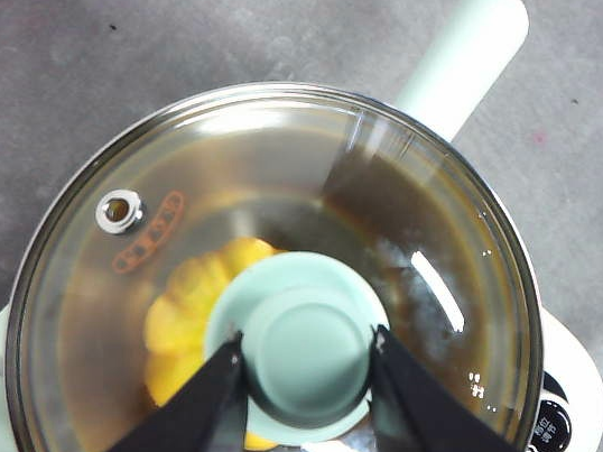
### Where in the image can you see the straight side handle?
(x=462, y=55)

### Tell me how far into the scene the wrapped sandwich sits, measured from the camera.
No wrapped sandwich visible

